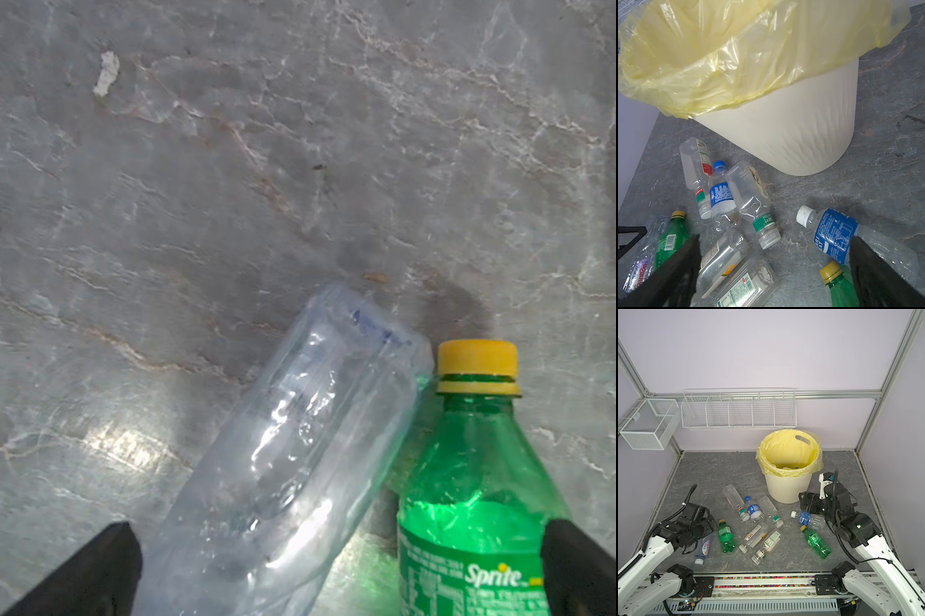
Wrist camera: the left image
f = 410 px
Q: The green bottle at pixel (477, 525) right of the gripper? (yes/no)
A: yes
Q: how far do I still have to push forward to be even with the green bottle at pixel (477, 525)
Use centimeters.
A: About 2.8 centimeters.
